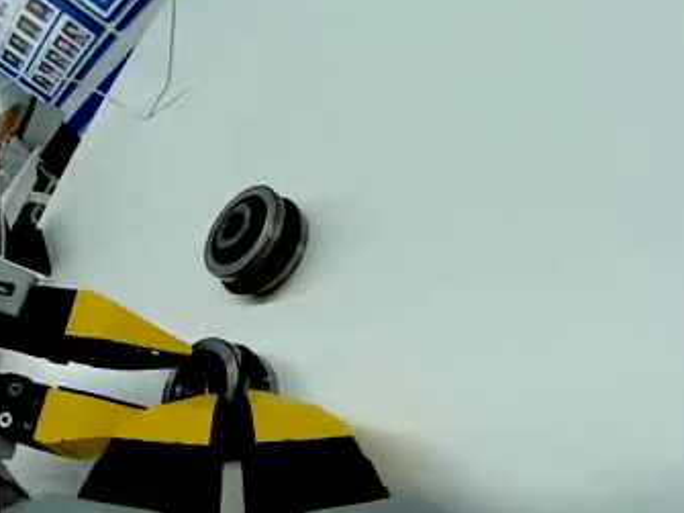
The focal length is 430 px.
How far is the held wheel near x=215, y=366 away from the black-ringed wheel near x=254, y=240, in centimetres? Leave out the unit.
4.8

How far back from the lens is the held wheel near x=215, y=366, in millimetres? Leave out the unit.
135

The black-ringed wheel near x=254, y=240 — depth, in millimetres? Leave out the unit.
155

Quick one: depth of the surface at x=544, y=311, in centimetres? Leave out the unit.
10.0

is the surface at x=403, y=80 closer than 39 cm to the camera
yep

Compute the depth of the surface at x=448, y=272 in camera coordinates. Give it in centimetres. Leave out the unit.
12.3

